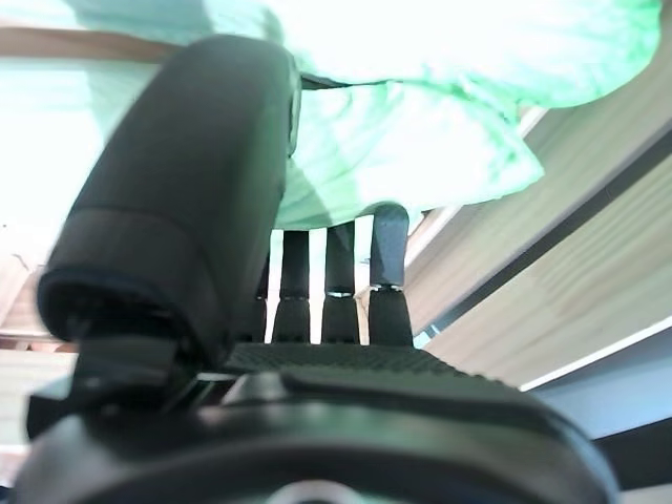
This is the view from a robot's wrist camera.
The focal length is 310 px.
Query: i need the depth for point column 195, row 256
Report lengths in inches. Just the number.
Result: 2.0
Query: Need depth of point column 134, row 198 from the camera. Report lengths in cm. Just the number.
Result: 5.1
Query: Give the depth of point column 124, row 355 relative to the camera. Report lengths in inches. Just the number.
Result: 1.9
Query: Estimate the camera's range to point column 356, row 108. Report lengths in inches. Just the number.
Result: 5.3
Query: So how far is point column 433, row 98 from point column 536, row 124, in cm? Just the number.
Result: 10.5
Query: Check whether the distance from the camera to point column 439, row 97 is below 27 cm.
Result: yes
